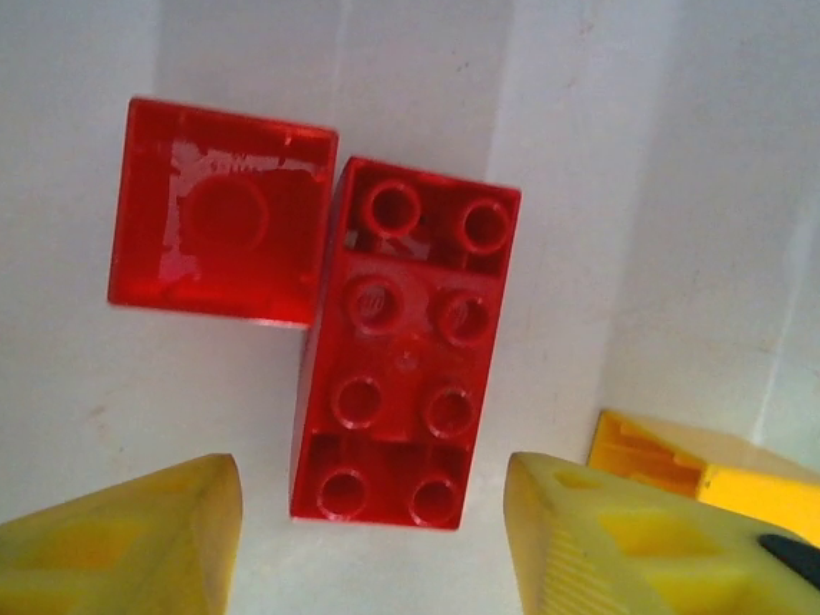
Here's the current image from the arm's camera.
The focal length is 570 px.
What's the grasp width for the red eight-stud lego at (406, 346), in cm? ~3.1 cm
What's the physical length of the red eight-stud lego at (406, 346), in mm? ~61 mm
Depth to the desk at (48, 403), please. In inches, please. ~4.2 in
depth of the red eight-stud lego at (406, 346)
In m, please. ~0.096 m
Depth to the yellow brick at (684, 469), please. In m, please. ~0.103 m
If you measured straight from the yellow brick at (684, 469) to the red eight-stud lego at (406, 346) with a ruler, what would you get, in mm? ~57 mm
